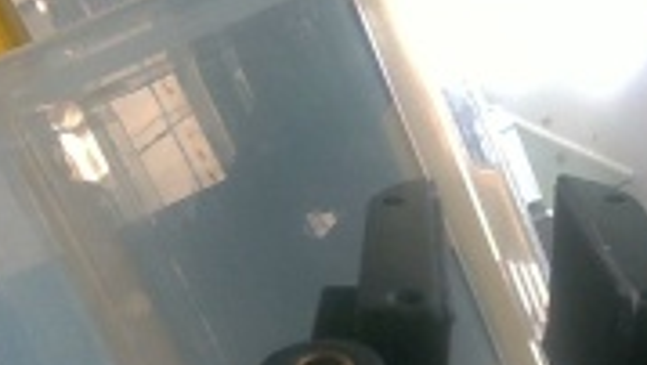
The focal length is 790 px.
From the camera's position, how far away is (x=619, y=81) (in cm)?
239.2

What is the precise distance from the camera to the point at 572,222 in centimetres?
9.0

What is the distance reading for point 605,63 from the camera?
2.364 metres

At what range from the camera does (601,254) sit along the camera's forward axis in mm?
81

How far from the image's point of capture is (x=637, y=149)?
2530 millimetres

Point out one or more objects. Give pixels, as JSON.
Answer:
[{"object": "drawer", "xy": [164, 215]}]

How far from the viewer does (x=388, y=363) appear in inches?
3.05

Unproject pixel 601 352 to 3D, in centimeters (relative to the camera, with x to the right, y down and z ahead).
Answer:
(2.9, 1.8, 7.9)

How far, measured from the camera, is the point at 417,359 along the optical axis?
77 mm

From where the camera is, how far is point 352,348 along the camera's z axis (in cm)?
7.3
